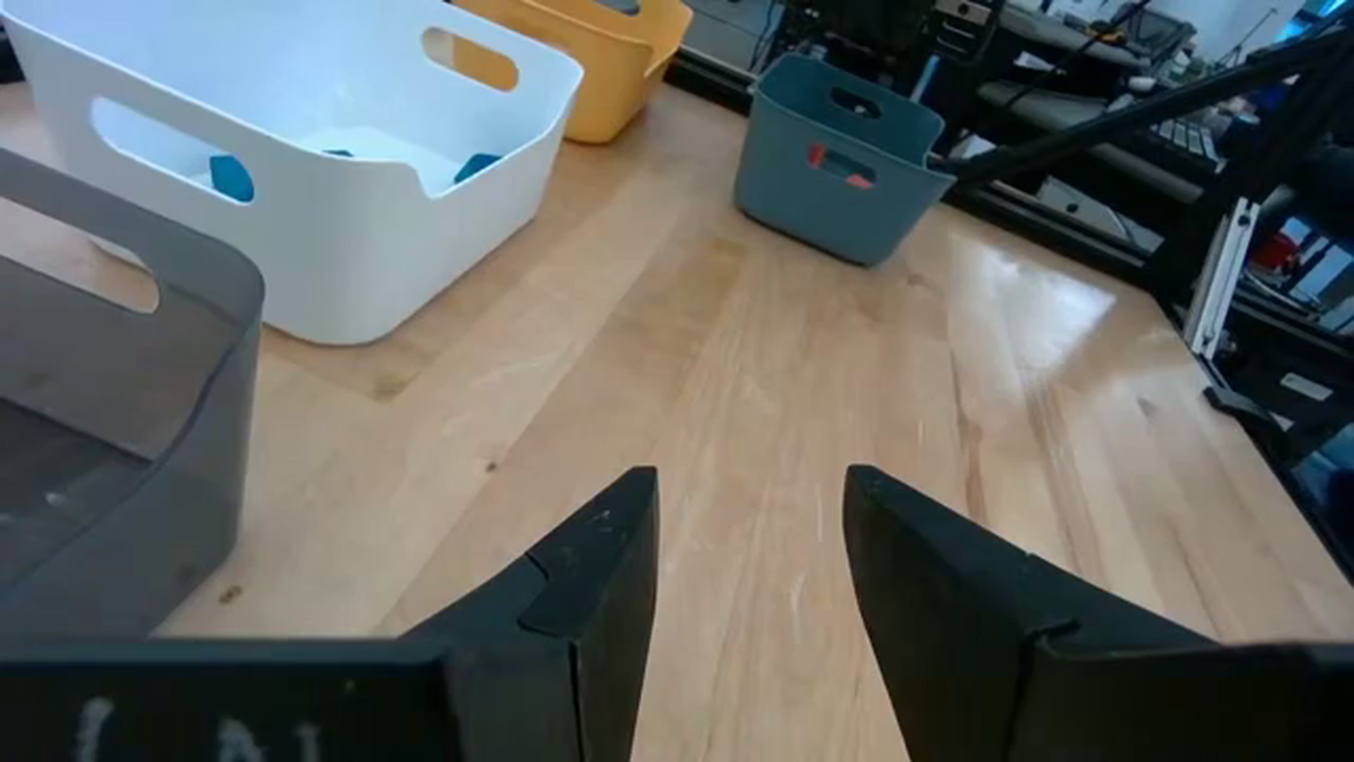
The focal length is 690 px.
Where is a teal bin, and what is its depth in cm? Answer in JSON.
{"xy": [838, 187], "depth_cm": 43.9}
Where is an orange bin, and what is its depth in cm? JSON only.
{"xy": [623, 45], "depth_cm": 43.1}
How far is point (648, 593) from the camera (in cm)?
9.3
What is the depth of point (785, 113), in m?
0.422
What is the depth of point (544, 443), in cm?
25.4
